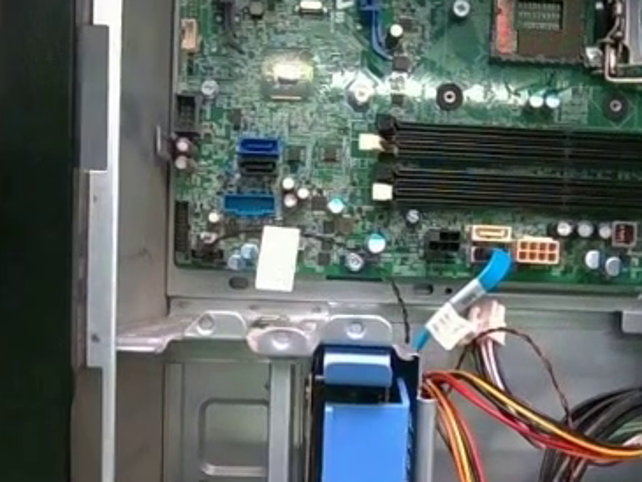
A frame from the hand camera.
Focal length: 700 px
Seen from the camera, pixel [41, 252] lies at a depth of 15.8 cm.
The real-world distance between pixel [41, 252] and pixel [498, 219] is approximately 21.3 cm.
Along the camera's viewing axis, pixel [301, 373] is 17.9 cm out.
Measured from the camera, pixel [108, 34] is 16.8 cm away.
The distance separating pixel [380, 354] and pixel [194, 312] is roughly 16.9 cm.
